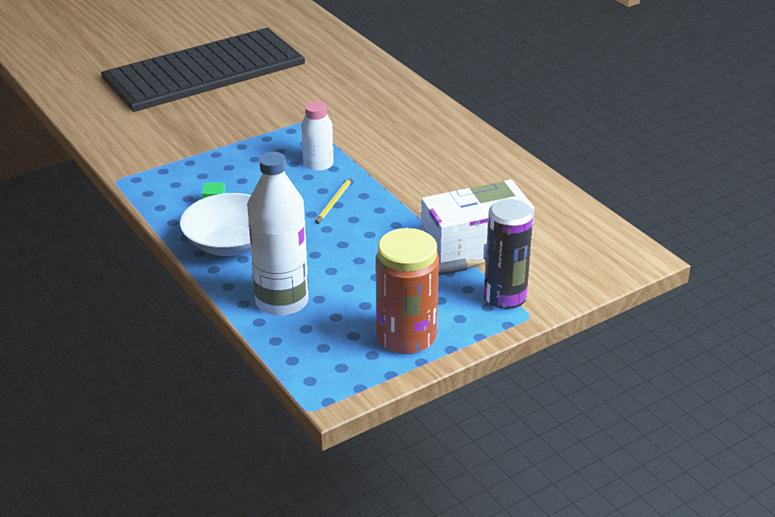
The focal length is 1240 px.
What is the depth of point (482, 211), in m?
1.575
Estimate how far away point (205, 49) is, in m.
2.045
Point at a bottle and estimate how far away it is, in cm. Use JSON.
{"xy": [278, 240], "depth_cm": 144.6}
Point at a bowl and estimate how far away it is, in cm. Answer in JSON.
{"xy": [219, 224], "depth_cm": 165.8}
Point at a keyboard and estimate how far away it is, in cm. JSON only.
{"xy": [201, 69], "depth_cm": 199.2}
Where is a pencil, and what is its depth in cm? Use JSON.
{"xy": [333, 201], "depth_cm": 170.0}
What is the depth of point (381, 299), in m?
1.418
